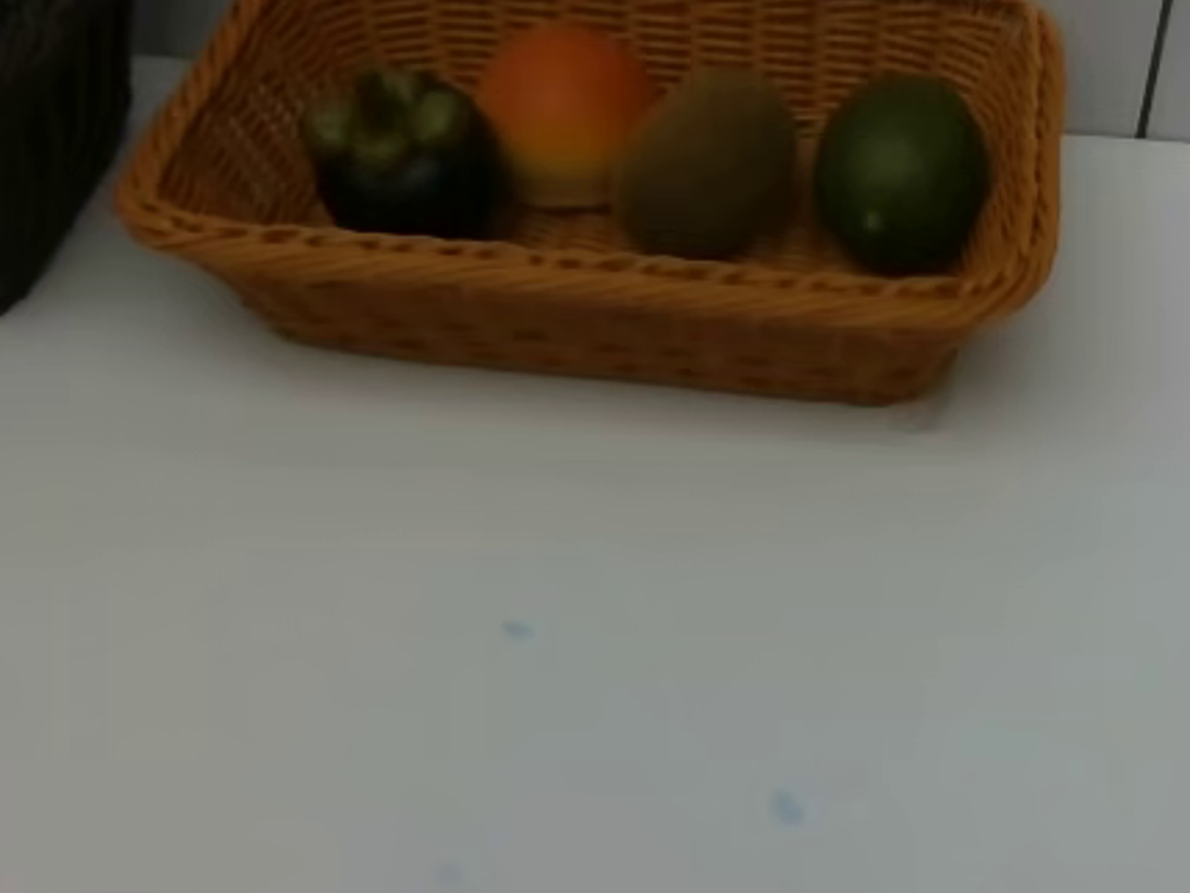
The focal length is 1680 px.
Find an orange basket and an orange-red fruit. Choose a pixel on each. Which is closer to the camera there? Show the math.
Orange basket: at (542, 300), depth: about 52.3 cm
Orange-red fruit: at (567, 92), depth: about 60.4 cm
Comparison: 52.3 < 60.4
Closer: orange basket
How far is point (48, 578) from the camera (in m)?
0.512
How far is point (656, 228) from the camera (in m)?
0.593
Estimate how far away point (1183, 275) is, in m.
0.629
